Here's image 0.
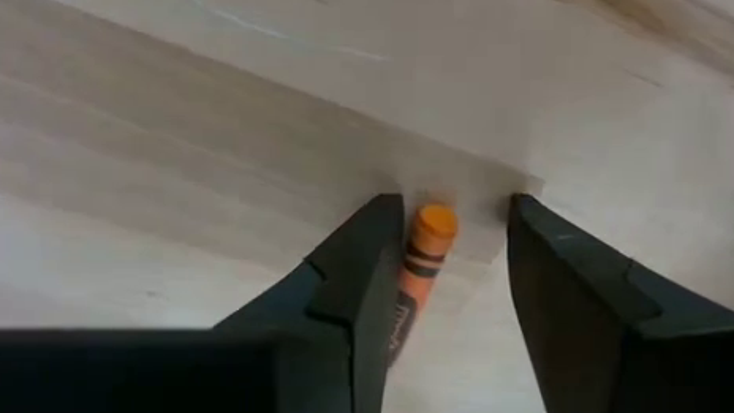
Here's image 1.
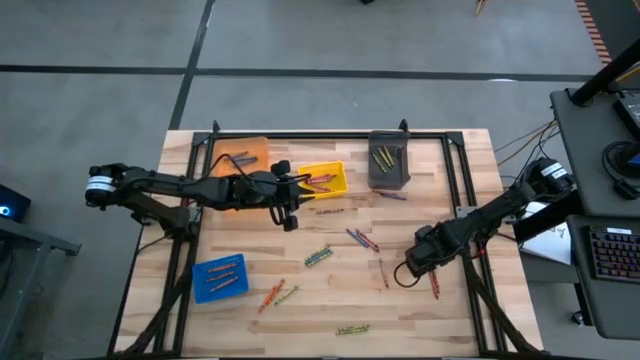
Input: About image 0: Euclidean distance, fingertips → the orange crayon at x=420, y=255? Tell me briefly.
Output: The straight-line distance between the gripper tips and the orange crayon at x=420, y=255 is 1.1 cm.
